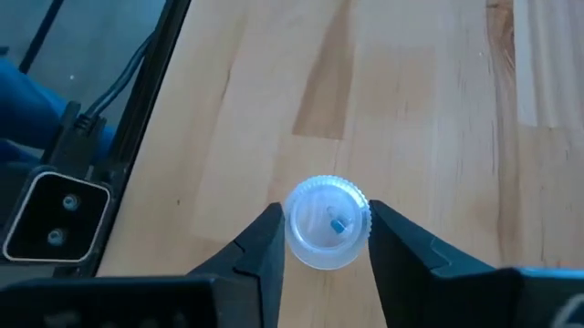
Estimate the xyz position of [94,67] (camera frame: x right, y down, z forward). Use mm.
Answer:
(-955, -452, 1368)

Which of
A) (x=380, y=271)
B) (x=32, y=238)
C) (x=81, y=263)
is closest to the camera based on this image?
(x=380, y=271)

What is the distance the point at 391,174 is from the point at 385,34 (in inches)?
3.73

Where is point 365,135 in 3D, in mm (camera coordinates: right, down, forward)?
(39, -17, 172)

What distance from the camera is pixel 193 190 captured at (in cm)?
17.9

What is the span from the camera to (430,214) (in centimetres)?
15.4

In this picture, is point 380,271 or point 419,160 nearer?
point 380,271

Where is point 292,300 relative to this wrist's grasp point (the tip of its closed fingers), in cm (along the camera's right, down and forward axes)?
(-1.4, 5.2, 4.2)

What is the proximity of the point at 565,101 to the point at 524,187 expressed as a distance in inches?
2.20

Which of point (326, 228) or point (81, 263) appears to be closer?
point (326, 228)

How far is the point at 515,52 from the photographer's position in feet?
0.568

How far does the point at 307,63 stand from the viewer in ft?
0.636

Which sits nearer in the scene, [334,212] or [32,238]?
[334,212]

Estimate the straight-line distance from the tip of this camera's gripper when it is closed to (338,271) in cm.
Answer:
5.7

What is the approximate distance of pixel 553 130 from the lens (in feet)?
0.513

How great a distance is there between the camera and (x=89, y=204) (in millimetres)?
161

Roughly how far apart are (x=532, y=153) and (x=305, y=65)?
0.139 metres

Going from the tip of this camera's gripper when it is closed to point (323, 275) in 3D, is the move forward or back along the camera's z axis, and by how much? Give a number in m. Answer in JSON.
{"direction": "forward", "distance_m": 0.043}

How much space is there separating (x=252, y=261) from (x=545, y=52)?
20.6 centimetres

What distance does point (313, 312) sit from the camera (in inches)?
5.84

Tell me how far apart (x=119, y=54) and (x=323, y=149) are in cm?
154.9

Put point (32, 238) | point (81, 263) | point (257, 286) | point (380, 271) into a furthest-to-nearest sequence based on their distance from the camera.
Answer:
point (81, 263) → point (32, 238) → point (380, 271) → point (257, 286)

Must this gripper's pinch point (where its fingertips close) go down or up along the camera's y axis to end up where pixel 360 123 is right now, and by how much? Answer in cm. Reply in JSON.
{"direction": "up", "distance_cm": 4.3}

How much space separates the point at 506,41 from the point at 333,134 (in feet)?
0.390

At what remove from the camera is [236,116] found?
190 millimetres

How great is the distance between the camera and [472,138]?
16.2cm

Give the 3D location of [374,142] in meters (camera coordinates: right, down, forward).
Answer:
(0.044, -0.013, 0.170)
